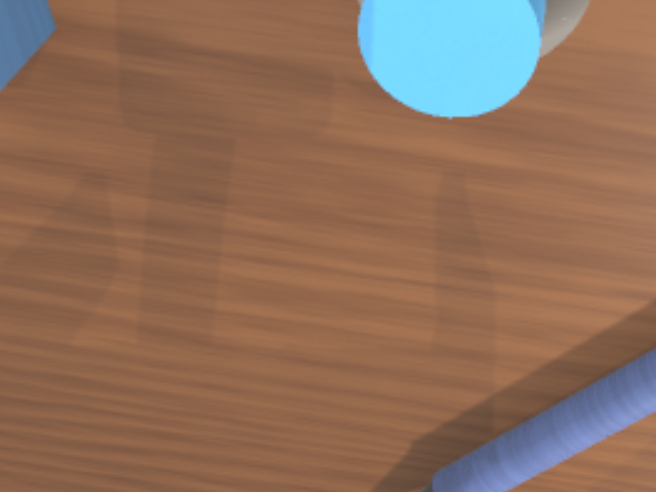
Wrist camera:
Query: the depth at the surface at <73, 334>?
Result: approx. 15.6 in
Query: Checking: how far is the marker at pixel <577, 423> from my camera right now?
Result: approx. 14.0 in
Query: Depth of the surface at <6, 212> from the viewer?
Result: approx. 14.6 in
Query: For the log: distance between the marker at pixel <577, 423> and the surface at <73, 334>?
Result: approx. 6.3 in
